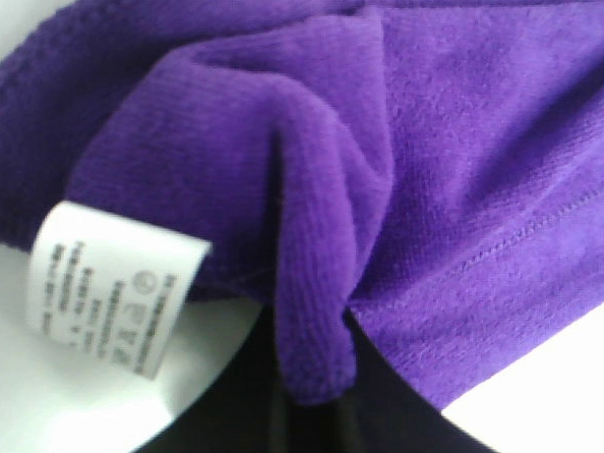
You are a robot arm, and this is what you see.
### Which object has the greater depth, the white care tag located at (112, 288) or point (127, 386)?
Point (127, 386) sits farther back.

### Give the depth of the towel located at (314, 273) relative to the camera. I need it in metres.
It's about 0.087 metres away.

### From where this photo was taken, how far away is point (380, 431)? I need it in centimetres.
I'd estimate 6.8 centimetres.

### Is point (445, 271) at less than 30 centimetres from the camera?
Yes

